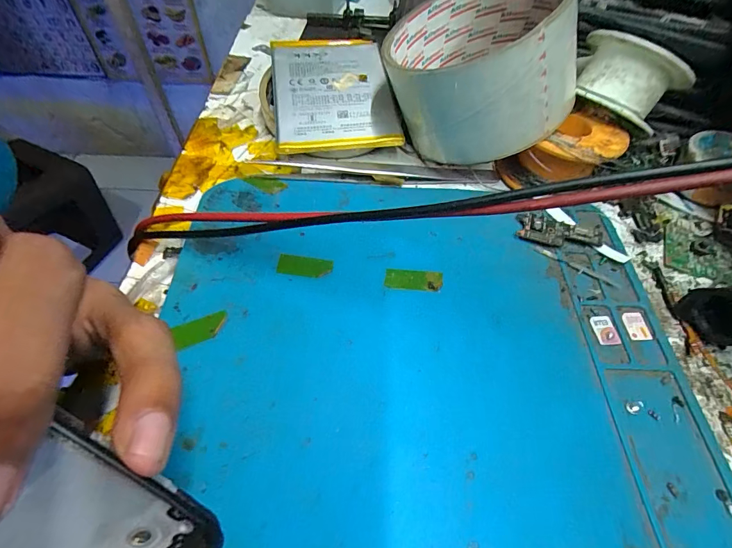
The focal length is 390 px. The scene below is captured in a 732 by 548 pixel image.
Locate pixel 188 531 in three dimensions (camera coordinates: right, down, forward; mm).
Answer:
(-37, 54, 81)

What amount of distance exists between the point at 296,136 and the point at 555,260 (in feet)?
0.45

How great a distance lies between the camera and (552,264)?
174mm

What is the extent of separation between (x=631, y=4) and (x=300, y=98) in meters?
0.19

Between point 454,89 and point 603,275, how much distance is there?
0.338 ft

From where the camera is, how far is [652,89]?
182 mm

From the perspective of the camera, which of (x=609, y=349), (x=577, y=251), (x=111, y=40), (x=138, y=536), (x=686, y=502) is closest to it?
(x=138, y=536)

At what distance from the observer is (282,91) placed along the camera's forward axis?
21.1cm

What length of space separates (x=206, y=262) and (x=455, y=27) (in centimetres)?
17.4

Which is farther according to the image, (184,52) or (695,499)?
(184,52)

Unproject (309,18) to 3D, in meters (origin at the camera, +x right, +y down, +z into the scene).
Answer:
(-0.042, -0.194, 0.295)

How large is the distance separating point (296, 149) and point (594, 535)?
188mm

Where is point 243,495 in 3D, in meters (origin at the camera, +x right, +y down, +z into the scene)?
(-0.036, 0.066, 0.116)

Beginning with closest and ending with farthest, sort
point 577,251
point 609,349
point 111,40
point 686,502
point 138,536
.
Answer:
point 138,536 → point 686,502 → point 609,349 → point 577,251 → point 111,40

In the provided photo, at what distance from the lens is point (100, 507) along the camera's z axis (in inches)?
3.00

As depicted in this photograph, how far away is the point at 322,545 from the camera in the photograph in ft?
0.37

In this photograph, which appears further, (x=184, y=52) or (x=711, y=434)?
(x=184, y=52)

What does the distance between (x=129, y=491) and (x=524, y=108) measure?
0.18m

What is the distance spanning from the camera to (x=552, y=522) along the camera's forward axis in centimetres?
11.8

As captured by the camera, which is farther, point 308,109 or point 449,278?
point 308,109

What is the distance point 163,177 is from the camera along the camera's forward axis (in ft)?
0.63

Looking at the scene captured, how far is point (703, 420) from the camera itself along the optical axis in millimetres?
139

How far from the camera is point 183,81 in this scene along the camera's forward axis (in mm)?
1375
